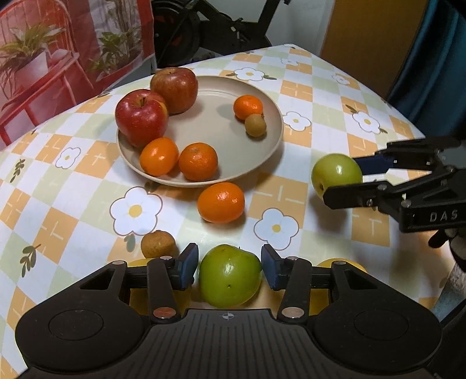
Could you tell me the width of the kiwi, in mm? -> 25
I'd like to know which is nearer the camera: the small brown fruit or the beige plate. -> small brown fruit
how far away is the kiwi located at (255, 124) from the green apple located at (230, 275)
(in mm) -> 171
What's the camera's distance to the kiwi, in mm? -> 237
